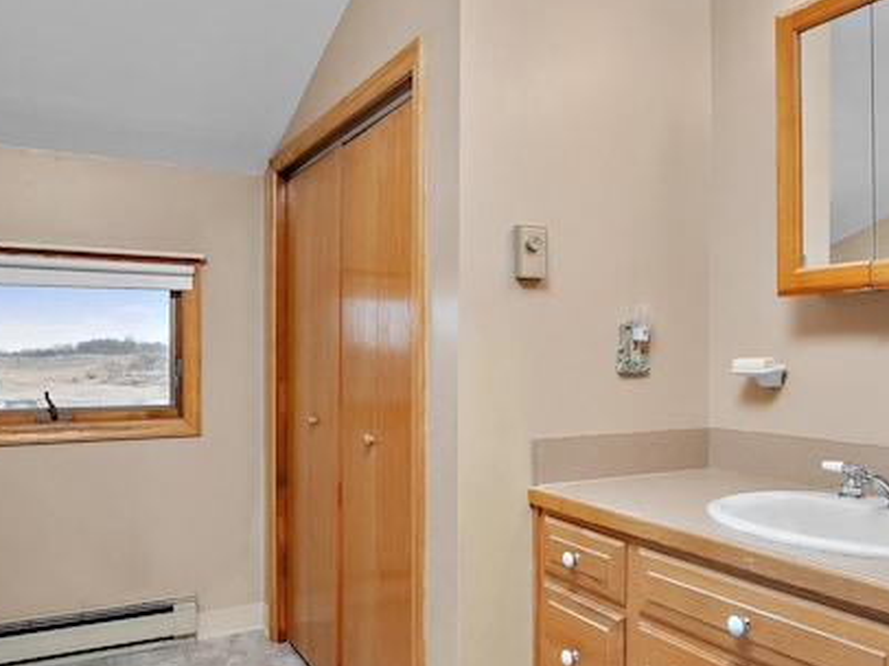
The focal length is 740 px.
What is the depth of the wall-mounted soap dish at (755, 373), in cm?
182.0
